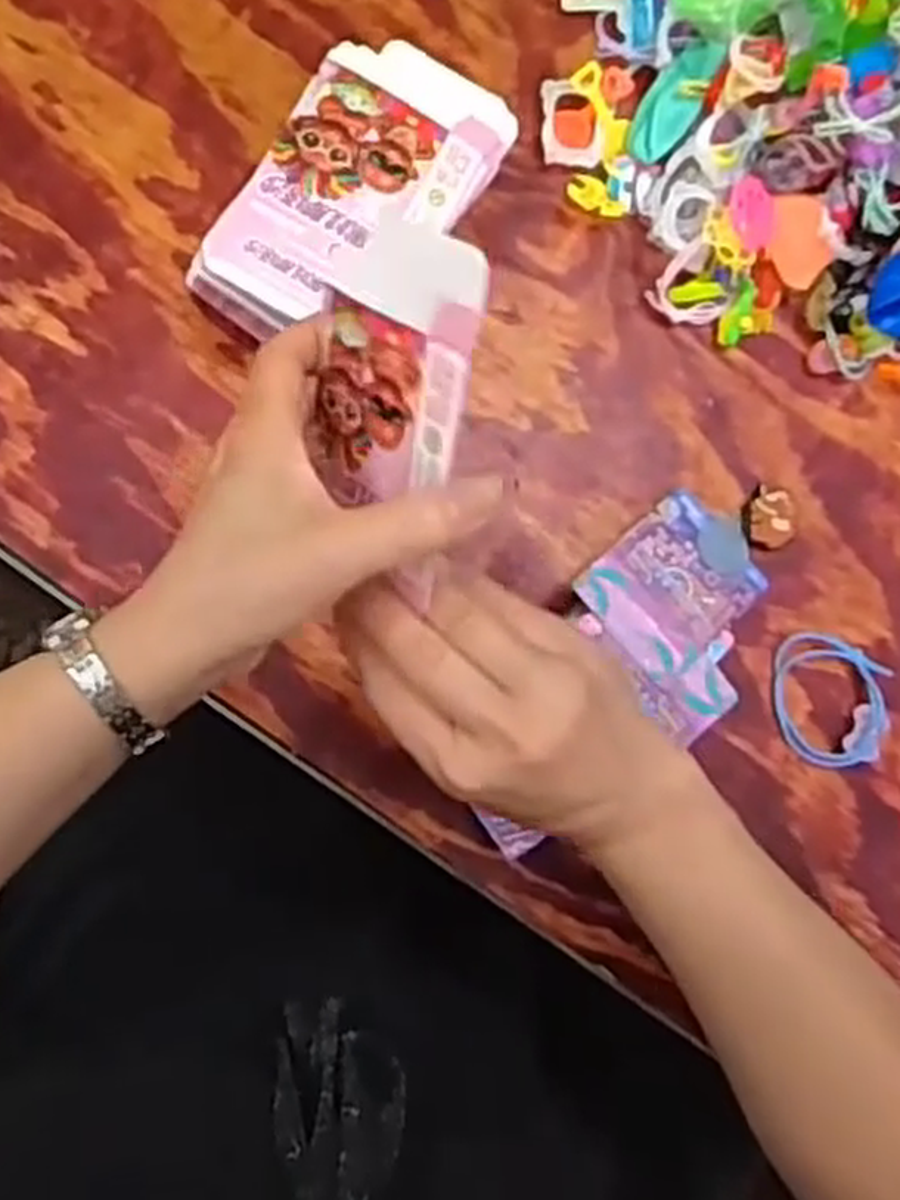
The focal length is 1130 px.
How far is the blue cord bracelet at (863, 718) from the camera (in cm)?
52.3
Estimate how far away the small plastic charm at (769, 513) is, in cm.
53.7
